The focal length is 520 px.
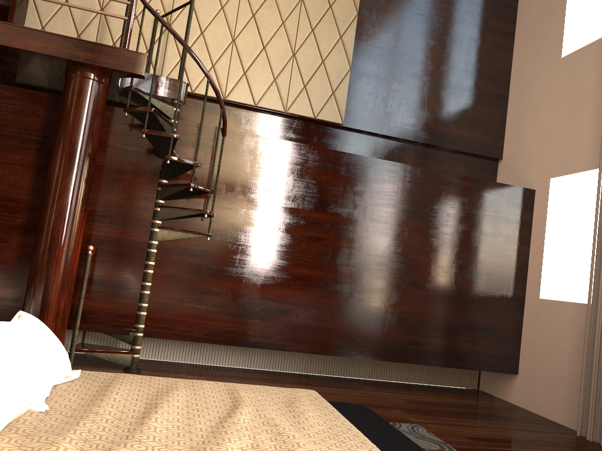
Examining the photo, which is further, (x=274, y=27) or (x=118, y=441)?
(x=274, y=27)

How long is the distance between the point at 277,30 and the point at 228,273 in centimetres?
250

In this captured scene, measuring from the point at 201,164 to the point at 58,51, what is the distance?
4.08 feet

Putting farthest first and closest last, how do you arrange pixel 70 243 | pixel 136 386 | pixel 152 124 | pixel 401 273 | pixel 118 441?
pixel 401 273, pixel 152 124, pixel 70 243, pixel 136 386, pixel 118 441

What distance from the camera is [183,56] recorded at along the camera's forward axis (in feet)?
14.2

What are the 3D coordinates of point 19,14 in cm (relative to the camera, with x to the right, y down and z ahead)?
(-239, -179, 442)

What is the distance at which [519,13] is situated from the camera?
229 inches

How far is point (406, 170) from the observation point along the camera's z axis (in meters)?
4.77

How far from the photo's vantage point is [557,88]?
16.5ft

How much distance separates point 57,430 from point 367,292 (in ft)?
11.0

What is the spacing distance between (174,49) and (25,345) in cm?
375

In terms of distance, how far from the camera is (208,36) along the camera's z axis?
4962mm

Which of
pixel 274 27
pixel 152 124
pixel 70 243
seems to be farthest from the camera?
pixel 274 27

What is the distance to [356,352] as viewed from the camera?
4.55m

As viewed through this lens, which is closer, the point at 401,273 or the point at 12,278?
the point at 12,278

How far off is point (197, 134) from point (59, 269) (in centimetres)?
151

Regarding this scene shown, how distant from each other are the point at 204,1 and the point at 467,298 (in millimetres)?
3745

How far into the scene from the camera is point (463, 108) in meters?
5.62

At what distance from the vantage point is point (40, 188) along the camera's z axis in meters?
4.01

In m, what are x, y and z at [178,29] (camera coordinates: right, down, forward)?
(-1.15, -1.84, 4.90)

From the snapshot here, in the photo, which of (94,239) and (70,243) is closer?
(70,243)

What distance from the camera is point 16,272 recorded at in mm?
3935

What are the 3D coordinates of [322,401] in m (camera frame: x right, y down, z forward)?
(0.10, 0.80, 2.36)
